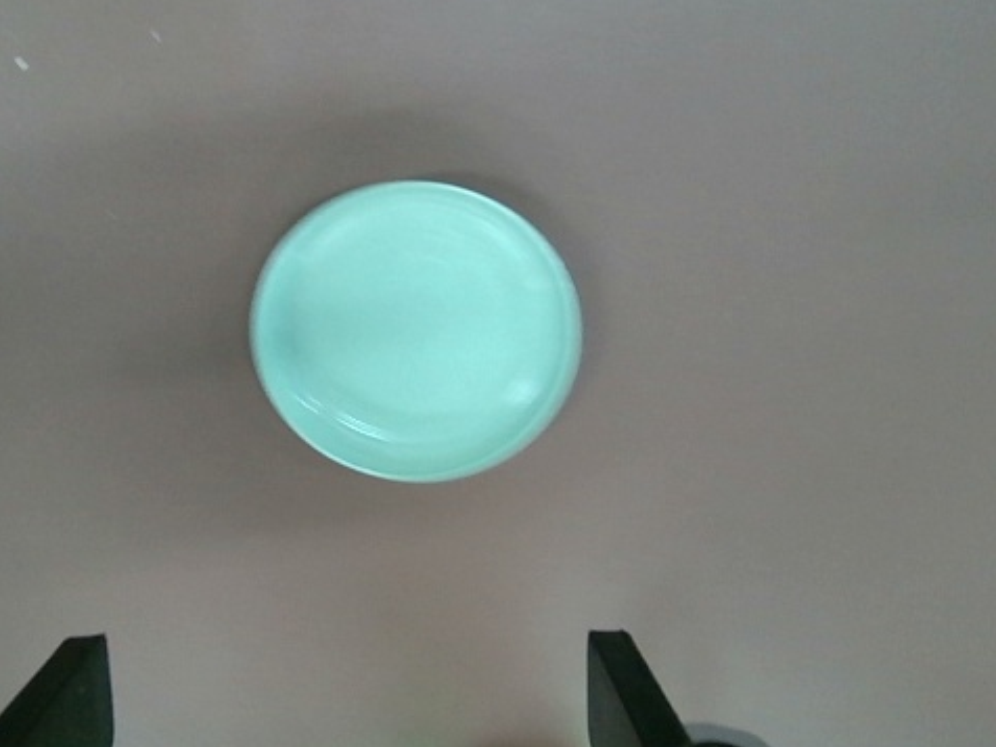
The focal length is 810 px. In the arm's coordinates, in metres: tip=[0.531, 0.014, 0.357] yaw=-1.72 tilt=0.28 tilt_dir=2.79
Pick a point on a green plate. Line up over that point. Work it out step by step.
Green plate: pixel (415, 331)
Where the gripper would land: (411, 228)
Error right in the picture ≈ 0.002 m
Error up in the picture ≈ -0.067 m
Picture right, in the arm's axes = (cos(yaw), sin(yaw)) = (cos(-1.72), sin(-1.72)) = (-0.149, -0.989)
Picture up, in the arm's axes = (-sin(yaw), cos(yaw)) = (0.989, -0.149)
Move = error right * picture right + error up * picture up = 0.002 * (-0.149, -0.989) + (-0.067) * (0.989, -0.149) = (-0.067, 0.008) m
New position = tip + move = (0.531, 0.014) + (-0.067, 0.008) = (0.464, 0.022) m
Length of the move = sqrt((-0.067)^2 + 0.008^2) = 0.067 m
Lined up before the move (within 0.02 m)? 0.067 >= 0.02, so no
